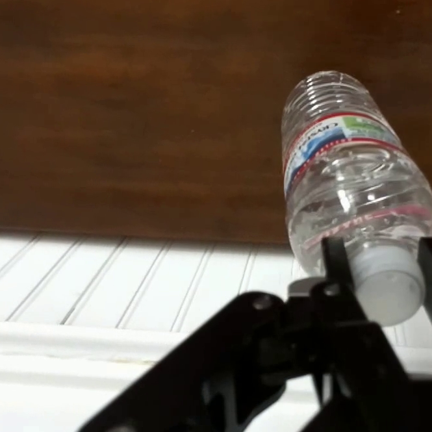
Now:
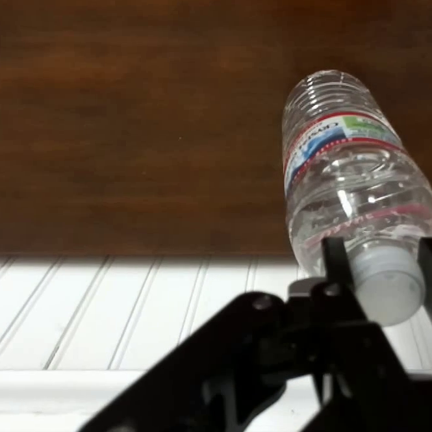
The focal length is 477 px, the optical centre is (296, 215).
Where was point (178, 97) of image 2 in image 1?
[193, 94]
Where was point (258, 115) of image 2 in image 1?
[261, 113]
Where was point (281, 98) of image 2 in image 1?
[281, 99]
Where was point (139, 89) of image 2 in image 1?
[160, 85]
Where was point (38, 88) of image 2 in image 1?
[75, 82]
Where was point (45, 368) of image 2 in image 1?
[62, 323]
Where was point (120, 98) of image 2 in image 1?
[143, 93]
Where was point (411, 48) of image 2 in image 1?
[396, 58]
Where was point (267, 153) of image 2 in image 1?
[268, 147]
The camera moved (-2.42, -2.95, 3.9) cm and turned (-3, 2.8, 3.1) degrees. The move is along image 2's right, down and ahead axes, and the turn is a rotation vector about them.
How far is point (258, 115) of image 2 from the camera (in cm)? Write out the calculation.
Same point in image 1: (261, 113)
Lens distortion: small
Corrected for the turn = (261, 113) rotated by (3, -2.8, -3.1) degrees = (231, 89)
Shift in x = 231 - 258 = -27 px
Pixels from centre = 231 - 296 = -65 px
Depth = (focal length × move right - pixels from centre × move ahead) / shift = (477 × (-2.42) - (-65) × 3.9) / (-27) = (-1154.34 - (-253.5)) / (-27) = -900.84 / (-27) = 33.4 cm
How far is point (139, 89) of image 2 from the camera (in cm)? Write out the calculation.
Same point in image 1: (160, 85)
Lens distortion: small
Corrected for the turn = (160, 85) rotated by (3, -2.8, -3.1) degrees = (124, 64)
Shift in y = 64 - 89 = -25 px
Pixels from centre = 64 - 215 = -151 px
Depth = (focal length × move down - pixels from centre × move ahead) / shift = (477 × (-2.95) - (-151) × 3.9) / (-25) = (-1407.15 - (-588.9)) / (-25) = -818.25 / (-25) = 32.7 cm
